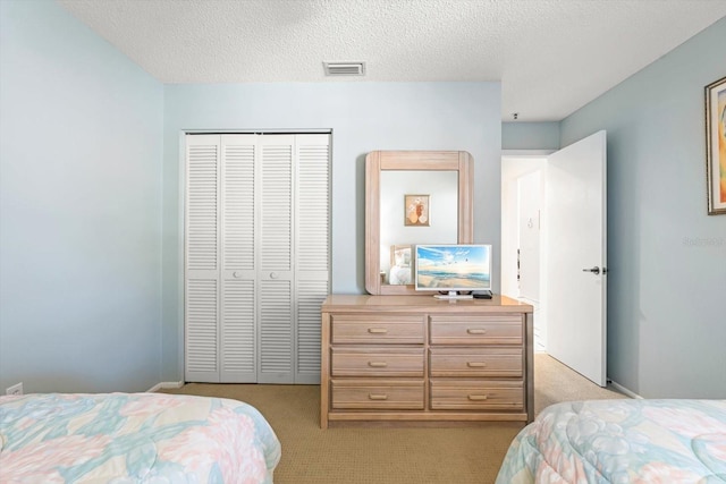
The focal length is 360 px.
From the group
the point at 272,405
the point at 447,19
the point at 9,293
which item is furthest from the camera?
the point at 272,405

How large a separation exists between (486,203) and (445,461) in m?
1.82

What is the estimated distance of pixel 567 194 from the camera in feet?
11.1

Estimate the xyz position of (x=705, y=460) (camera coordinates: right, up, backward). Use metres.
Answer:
(0.83, -0.53, -0.87)

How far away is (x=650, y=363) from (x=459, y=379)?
4.98 feet

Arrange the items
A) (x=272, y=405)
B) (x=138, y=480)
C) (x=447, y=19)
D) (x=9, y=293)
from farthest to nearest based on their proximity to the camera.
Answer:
(x=272, y=405) → (x=447, y=19) → (x=9, y=293) → (x=138, y=480)

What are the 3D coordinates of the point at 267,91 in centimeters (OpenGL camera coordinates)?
(-78, 123, -293)

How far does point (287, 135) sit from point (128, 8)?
49.5 inches

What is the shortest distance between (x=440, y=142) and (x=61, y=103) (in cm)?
245

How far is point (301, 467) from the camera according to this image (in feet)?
6.24

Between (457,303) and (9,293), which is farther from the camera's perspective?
(457,303)

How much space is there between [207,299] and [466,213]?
2.22m

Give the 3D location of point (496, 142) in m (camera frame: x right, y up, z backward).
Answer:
(1.05, 0.79, -2.85)

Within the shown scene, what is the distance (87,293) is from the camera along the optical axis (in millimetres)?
2197

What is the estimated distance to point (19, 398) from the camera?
121cm

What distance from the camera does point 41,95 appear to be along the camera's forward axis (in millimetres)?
1891

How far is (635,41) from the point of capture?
232 cm

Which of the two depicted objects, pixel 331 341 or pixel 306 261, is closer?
pixel 331 341

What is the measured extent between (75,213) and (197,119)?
4.09 ft

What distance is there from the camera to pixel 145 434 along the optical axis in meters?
1.00

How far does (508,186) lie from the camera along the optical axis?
5.19 meters

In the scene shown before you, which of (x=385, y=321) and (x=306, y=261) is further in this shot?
(x=306, y=261)

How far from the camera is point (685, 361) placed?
7.63 feet
